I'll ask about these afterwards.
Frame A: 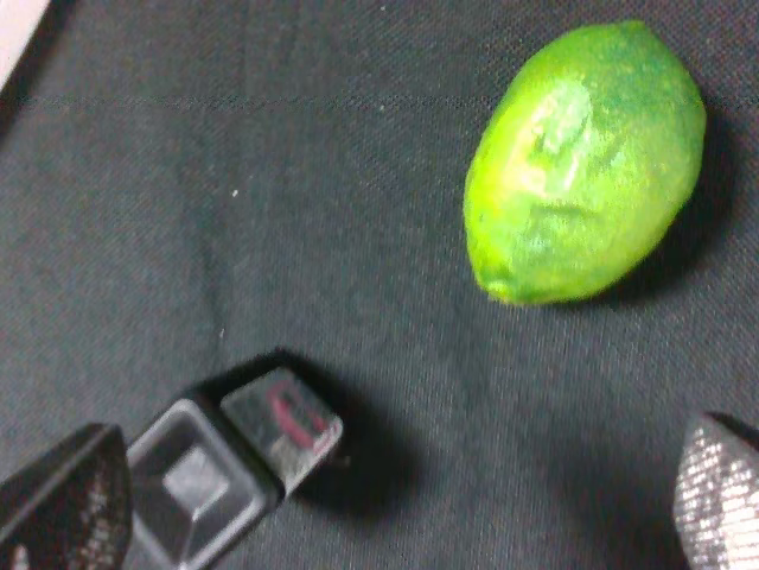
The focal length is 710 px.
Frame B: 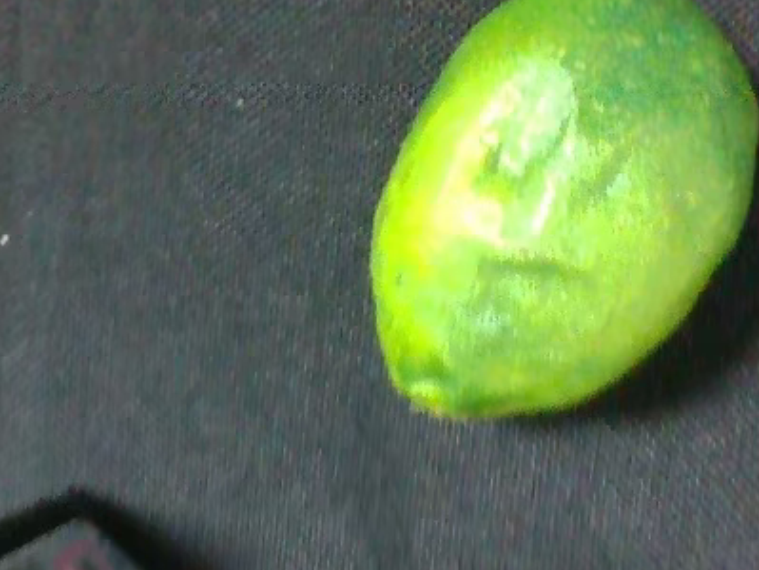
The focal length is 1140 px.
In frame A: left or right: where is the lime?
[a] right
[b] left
[a] right
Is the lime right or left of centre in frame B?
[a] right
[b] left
[a] right
